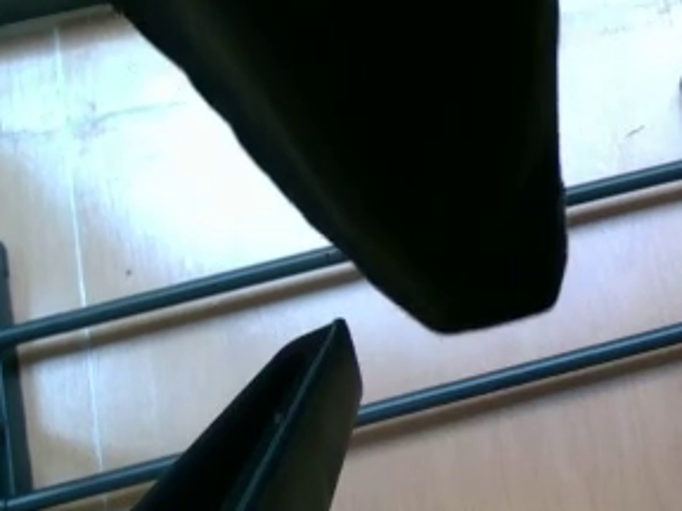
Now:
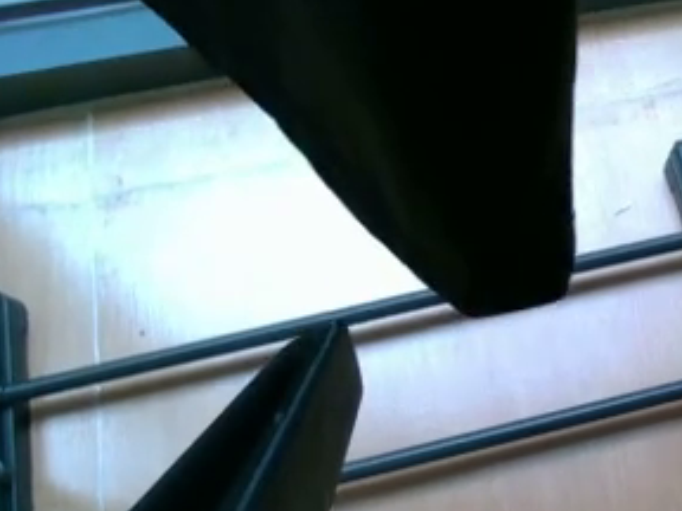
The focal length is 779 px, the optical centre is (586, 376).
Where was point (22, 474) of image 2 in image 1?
[15, 423]
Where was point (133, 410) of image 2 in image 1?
[126, 353]
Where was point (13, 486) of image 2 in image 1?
[6, 436]
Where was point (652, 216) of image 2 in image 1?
[667, 137]
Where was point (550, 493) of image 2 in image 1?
[560, 438]
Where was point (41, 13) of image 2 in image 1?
out of view
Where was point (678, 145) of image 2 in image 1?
out of view
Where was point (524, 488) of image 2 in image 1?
[533, 433]
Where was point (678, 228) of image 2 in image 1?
out of view
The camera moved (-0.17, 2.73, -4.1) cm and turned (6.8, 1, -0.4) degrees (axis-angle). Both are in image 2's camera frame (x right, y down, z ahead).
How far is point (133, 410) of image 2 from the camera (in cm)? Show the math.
Same point in image 1: (126, 353)
Lens distortion: small
With the camera's turn undone = (126, 353) rotated by (-6.8, -1, 0.4) degrees = (106, 443)
Parallax in y = 443 − 410 = 33 px
Pixels from centre = 443 − 376 = 67 px
Depth = (focal length × move down − pixels from centre × move ahead) / parallax = (779 × 2.73 − 67 × (-4.1)) / 33 = (2126.67 − (-274.7)) / 33 = 2401.37 / 33 = 72.8 cm
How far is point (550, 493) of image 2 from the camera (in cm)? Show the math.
Same point in image 1: (560, 438)
Lens distortion: small
With the camera's turn undone = (560, 438) rotated by (-6.8, -1, 0.4) degrees = (545, 532)
Parallax in y = 532 − 493 = 39 px
Pixels from centre = 532 − 376 = 156 px
Depth = (focal length × move down − pixels from centre × move ahead) / parallax = (779 × 2.73 − 156 × (-4.1)) / 39 = (2126.67 − (-639.6)) / 39 = 2766.27 / 39 = 70.9 cm
